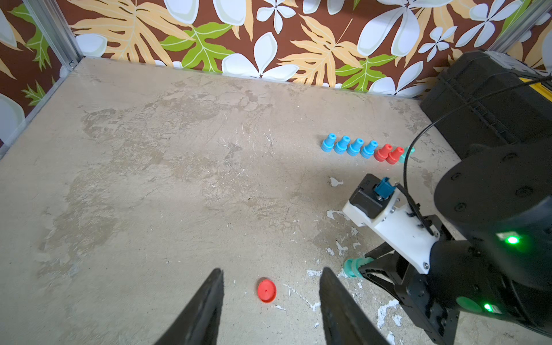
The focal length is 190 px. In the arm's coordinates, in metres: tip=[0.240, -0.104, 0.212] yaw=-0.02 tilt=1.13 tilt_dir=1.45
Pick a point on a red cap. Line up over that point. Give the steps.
Red cap: pixel (266, 290)
Where the gripper would land: (241, 309)
Error right in the picture ~ 0.033 m
Error up in the picture ~ 0.021 m
Picture right, in the arm's axes = (cos(yaw), sin(yaw)) = (cos(-0.02), sin(-0.02)) = (1.000, -0.020)
Picture up, in the arm's axes = (-sin(yaw), cos(yaw)) = (0.020, 1.000)
Move = error right * picture right + error up * picture up = 0.033 * (1.000, -0.020) + 0.021 * (0.020, 1.000) = (0.033, 0.020) m
Goal = tip + move = (0.240, -0.104) + (0.033, 0.020) = (0.273, -0.084) m
Length of the move = sqrt(0.033**2 + 0.020**2) = 0.039 m
Already lined up (within 0.02 m)? 0.039 >= 0.02, so no
